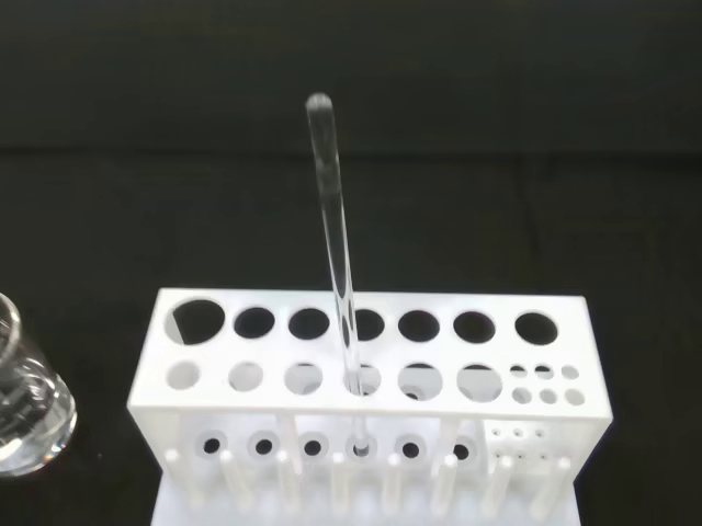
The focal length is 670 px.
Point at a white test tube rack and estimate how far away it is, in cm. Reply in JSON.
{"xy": [486, 411], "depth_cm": 31.2}
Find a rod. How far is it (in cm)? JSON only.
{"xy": [320, 110], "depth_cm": 20.6}
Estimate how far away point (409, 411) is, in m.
0.313
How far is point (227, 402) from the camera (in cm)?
31.6
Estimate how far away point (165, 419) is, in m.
0.329
